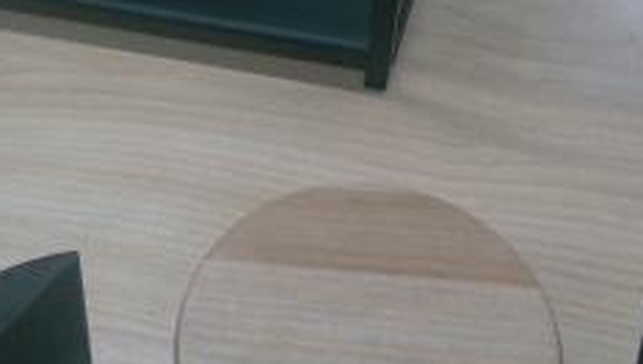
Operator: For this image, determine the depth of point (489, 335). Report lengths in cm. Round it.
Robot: Around 10 cm
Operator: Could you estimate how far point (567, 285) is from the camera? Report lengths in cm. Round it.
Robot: Around 21 cm
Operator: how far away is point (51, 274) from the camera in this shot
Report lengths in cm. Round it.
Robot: Around 8 cm
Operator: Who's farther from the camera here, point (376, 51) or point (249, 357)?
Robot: Point (376, 51)
